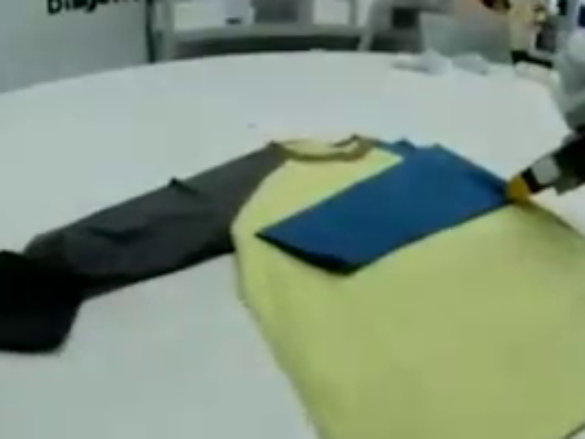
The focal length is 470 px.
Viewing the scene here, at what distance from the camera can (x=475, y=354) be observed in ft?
0.907

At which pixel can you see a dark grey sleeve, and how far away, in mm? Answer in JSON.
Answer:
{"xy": [98, 245], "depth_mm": 357}

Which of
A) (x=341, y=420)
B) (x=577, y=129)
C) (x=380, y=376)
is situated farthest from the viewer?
(x=577, y=129)

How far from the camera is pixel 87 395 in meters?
0.235

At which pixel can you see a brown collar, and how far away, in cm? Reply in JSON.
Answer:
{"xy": [325, 148], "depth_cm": 54.9}

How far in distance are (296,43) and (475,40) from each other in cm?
145.4

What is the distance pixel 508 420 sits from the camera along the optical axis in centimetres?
22.9

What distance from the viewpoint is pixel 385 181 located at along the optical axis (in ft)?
1.585

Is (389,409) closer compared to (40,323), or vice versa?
(389,409)

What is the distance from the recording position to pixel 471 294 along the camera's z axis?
33.0 cm

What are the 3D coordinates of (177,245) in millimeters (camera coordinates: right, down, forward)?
(-90, 19, 363)

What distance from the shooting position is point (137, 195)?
45.2cm

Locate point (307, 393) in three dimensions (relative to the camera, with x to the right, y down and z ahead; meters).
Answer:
(0.009, 0.095, 0.245)

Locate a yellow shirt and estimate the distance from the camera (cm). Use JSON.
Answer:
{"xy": [451, 329], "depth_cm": 29.6}

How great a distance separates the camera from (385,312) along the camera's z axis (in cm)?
30.8

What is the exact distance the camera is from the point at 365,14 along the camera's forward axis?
2451 mm

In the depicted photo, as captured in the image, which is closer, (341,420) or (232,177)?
(341,420)

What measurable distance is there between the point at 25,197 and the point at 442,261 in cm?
42.3

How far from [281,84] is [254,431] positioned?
745 mm

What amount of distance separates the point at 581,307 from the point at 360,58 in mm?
1028
